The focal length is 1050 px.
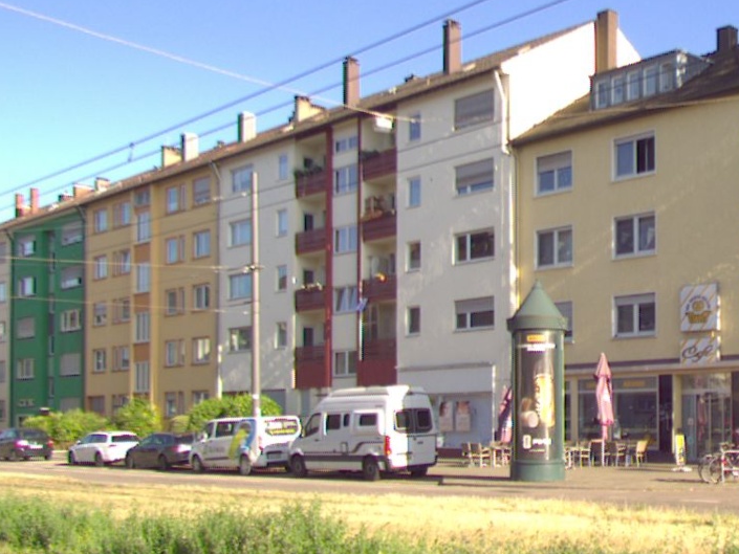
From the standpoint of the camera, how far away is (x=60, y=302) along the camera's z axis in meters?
75.6

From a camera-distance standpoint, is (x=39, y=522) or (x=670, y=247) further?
(x=670, y=247)

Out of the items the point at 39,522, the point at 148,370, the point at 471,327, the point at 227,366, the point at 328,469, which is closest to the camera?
the point at 39,522

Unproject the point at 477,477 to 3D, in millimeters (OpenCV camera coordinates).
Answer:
(3283, 5950, 31967)

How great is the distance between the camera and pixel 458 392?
1694 inches

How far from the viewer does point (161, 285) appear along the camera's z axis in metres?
64.4

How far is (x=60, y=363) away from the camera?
7519 cm

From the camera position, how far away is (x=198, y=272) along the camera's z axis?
61202mm

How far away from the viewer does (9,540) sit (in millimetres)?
12128

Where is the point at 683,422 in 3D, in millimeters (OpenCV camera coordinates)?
(10882, 4849, 35133)

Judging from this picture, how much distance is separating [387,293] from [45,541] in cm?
3610

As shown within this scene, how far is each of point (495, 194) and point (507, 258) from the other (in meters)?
2.70

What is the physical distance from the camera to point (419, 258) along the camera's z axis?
4583 centimetres

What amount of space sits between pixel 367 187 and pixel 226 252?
38.6 ft

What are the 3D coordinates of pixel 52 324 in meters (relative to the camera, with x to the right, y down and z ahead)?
(-20.51, 3.30, 76.11)

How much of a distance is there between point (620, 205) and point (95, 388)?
42802 millimetres

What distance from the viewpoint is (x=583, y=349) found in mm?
38542

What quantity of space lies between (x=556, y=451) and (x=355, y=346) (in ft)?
73.9

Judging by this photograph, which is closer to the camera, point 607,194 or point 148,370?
point 607,194

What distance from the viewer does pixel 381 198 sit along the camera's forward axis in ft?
165

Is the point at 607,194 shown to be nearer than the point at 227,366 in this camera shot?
Yes

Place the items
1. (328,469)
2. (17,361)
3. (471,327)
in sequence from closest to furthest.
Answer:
(328,469) → (471,327) → (17,361)

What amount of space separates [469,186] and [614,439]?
1238cm
